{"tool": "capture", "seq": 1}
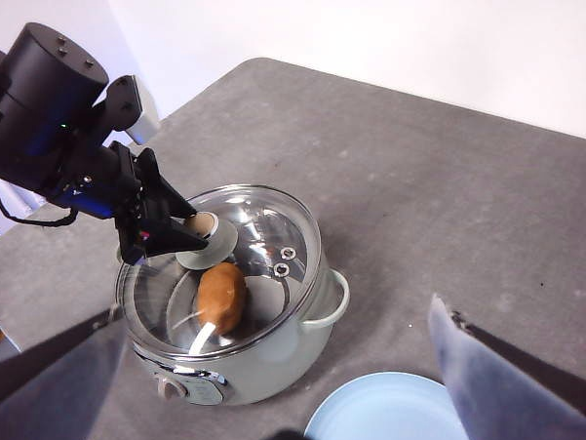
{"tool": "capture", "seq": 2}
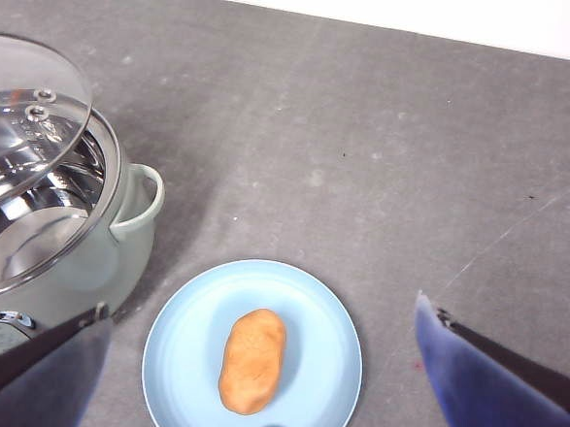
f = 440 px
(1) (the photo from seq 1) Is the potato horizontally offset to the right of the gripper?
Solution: Nope.
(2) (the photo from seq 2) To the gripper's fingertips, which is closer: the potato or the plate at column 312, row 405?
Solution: The potato.
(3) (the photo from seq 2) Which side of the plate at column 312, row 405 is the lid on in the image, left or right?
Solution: Left.
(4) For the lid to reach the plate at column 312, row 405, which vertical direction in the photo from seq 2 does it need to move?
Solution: Down.
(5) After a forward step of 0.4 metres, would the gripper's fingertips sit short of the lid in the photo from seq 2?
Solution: Nope.
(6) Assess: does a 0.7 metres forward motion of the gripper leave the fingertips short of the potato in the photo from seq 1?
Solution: Nope.
